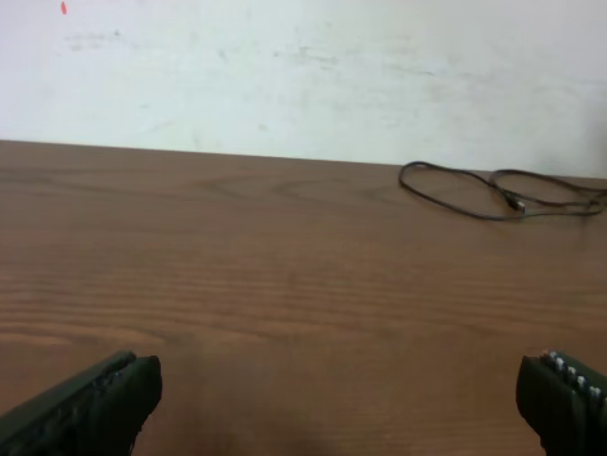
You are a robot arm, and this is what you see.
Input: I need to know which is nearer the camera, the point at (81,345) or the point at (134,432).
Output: Looks like the point at (134,432).
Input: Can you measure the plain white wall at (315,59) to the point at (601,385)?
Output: Somewhere around 0.550 m.
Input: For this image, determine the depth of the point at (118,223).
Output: Roughly 0.444 m.
